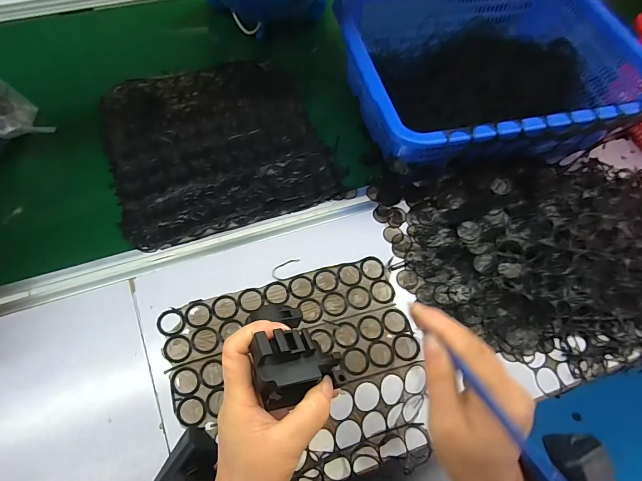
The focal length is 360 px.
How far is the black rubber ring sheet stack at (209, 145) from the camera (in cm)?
53.2
